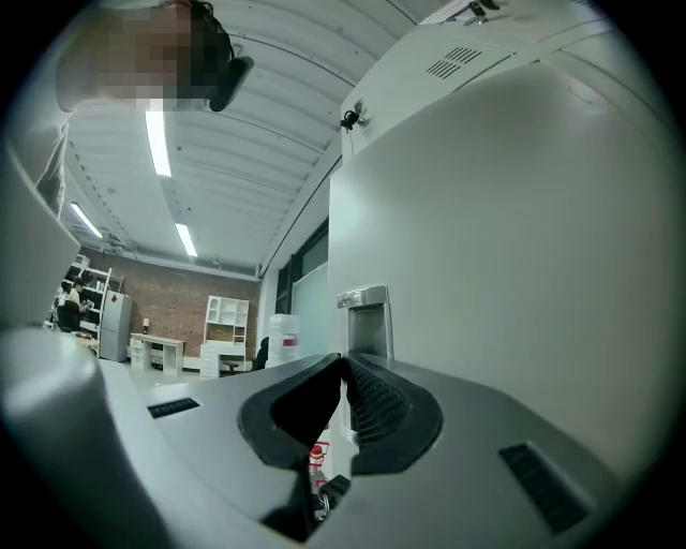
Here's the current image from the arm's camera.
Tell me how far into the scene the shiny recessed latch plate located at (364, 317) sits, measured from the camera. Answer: 4.7in.
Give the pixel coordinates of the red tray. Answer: I can't tell, because I don't see any red tray.
